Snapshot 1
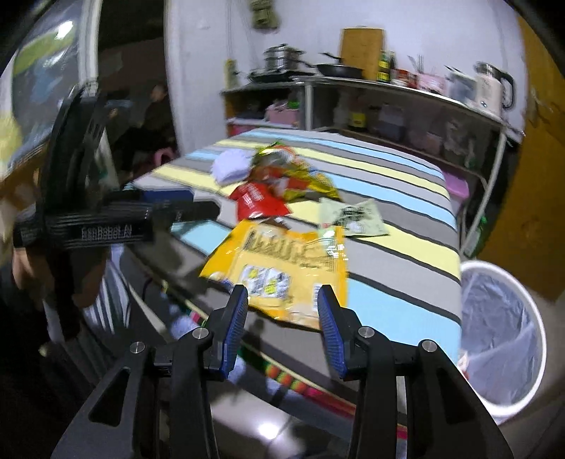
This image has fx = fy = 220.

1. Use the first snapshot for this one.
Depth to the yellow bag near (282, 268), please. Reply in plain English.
It's about 17.5 cm away.
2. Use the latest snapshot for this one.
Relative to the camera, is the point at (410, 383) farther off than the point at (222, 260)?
No
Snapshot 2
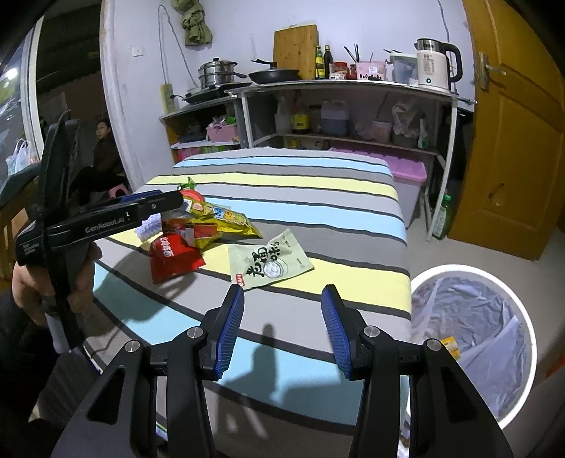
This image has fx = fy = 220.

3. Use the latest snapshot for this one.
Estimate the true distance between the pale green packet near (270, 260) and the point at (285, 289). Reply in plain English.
Around 3.9 cm, point to point.
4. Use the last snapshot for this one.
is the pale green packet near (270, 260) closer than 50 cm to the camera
Yes
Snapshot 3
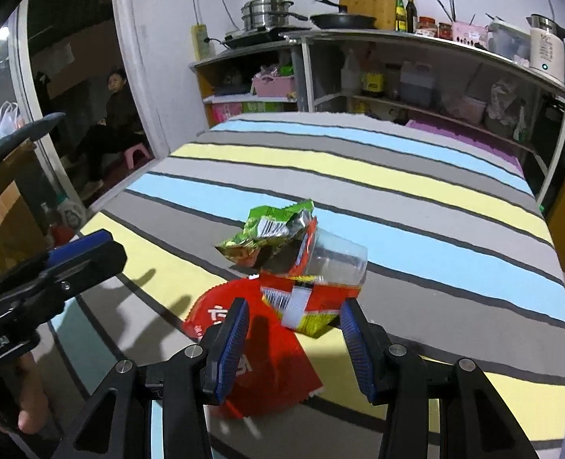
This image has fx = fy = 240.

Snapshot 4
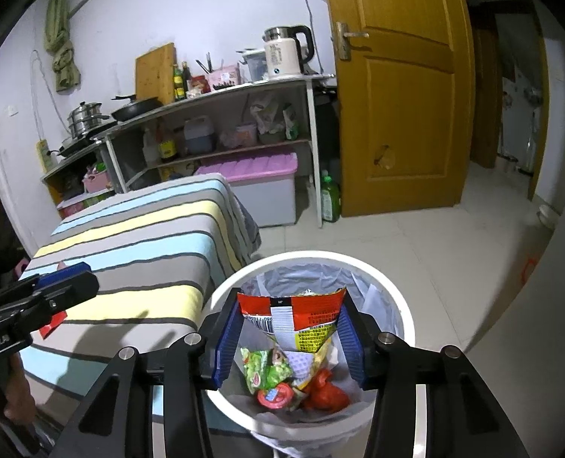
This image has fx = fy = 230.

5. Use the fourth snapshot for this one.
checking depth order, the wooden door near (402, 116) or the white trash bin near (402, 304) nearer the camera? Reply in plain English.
Looks like the white trash bin.
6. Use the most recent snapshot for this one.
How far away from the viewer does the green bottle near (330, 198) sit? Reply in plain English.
The camera is 110.4 cm from the green bottle near (330, 198).
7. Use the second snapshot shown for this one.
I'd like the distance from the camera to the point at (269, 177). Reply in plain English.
Close to 40.3 cm.
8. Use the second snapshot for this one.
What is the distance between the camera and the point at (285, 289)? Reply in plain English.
Approximately 19.5 cm.
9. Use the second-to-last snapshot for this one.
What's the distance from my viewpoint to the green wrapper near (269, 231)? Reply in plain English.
About 15.0 cm from the camera.
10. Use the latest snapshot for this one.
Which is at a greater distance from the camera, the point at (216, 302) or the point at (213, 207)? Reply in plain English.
That would be the point at (213, 207).
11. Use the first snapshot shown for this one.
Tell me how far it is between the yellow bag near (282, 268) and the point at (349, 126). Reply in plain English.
Looks like 133.2 cm.
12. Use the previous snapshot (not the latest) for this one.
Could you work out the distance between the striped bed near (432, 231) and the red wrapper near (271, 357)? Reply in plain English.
I get 16.5 cm.
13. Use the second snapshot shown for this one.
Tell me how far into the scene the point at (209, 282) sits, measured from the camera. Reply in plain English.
About 21.1 cm from the camera.
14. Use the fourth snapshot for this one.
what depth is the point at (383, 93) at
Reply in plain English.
It's about 83.2 cm away.
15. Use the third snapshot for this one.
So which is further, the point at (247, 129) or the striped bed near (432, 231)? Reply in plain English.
The point at (247, 129) sits farther back.
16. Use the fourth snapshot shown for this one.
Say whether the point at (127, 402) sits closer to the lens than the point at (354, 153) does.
Yes
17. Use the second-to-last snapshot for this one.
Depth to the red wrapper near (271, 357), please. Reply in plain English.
About 12.3 cm from the camera.
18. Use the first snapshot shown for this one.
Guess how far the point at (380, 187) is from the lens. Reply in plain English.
Roughly 31.9 cm.
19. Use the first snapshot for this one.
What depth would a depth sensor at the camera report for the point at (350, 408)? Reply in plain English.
Roughly 9.7 cm from the viewpoint.
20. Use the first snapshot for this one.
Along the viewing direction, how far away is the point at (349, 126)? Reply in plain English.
120.4 cm, roughly.
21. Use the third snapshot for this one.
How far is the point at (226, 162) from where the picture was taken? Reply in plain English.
Roughly 32.4 cm from the viewpoint.
